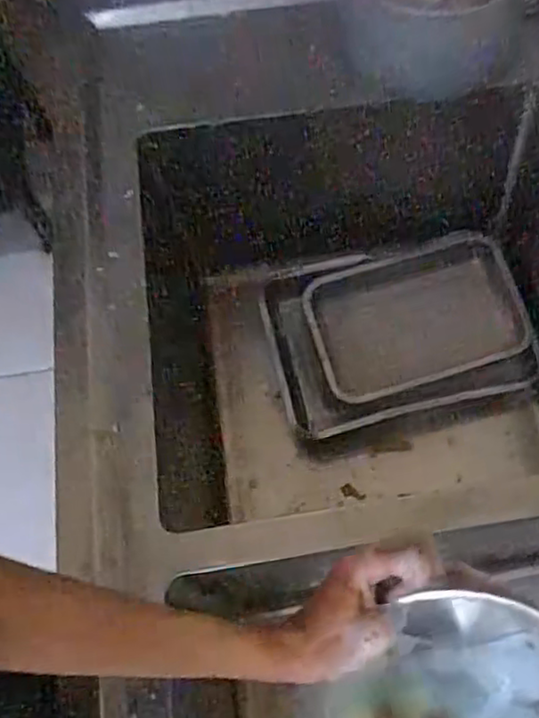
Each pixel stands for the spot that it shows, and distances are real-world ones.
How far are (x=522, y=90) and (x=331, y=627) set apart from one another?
733 mm

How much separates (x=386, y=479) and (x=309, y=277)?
1.110 ft

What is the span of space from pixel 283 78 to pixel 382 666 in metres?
0.76

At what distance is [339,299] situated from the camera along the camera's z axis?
105.7 cm

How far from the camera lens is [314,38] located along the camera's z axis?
0.85 meters

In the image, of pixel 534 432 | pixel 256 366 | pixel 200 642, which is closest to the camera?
pixel 200 642

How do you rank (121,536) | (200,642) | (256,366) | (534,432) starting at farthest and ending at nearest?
(256,366)
(534,432)
(121,536)
(200,642)

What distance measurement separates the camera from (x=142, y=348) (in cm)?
83.4

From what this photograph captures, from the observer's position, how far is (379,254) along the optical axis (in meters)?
1.03

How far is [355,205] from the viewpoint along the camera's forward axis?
3.248 ft

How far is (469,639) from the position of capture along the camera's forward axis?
46.1 cm

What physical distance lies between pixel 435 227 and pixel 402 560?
27.91 inches

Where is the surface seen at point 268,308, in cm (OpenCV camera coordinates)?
(0.9, -6.9, 107.7)

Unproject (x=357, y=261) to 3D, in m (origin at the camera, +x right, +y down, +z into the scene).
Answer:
(0.144, -0.141, 1.038)

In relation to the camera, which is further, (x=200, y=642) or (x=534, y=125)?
(x=534, y=125)

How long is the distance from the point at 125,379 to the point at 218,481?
0.20 metres

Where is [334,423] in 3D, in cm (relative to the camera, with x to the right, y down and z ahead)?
(10.2, 10.2, 97.2)

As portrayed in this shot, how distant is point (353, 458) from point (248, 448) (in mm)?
156

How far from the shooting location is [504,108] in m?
0.86

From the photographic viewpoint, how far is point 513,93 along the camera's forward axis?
2.782 feet

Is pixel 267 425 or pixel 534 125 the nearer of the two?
pixel 534 125

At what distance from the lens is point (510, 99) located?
85.0cm
